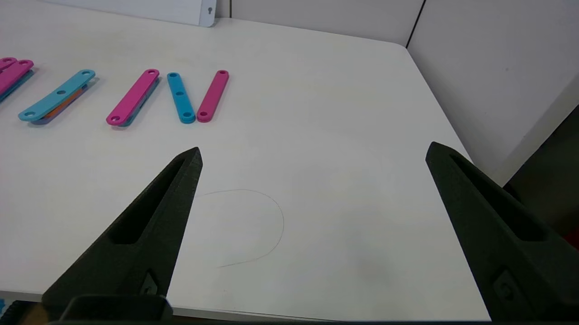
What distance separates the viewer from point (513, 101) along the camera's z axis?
37.0 cm

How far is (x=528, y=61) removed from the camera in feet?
1.154

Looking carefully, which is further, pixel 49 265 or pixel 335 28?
pixel 335 28

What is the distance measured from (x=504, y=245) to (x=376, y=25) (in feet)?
2.168

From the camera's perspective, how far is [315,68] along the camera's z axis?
51.0 centimetres

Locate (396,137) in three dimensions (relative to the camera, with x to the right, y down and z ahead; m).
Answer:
(0.139, -0.038, 0.388)

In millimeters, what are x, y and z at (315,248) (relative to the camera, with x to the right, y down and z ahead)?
(20, 70, 251)

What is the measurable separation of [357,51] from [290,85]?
0.718 feet

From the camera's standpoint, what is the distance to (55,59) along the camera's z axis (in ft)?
1.383

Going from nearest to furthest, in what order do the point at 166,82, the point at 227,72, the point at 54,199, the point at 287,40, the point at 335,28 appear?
the point at 54,199 < the point at 166,82 < the point at 227,72 < the point at 287,40 < the point at 335,28

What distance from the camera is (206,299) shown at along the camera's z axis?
21.1cm

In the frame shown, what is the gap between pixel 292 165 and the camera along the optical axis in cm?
32.2

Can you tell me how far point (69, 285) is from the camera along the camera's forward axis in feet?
0.217

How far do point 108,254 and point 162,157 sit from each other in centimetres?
25.1

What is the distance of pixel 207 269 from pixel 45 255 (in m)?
0.120

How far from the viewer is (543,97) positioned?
33.1 cm

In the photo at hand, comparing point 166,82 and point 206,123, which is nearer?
point 206,123

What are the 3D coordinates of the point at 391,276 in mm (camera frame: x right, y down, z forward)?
(81, 91, 240)

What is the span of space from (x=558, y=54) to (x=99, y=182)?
0.491m

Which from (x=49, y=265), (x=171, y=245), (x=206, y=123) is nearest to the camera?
(x=171, y=245)

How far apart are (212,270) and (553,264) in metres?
0.207

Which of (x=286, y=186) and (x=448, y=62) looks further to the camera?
(x=448, y=62)

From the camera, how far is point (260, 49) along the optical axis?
1.770 feet
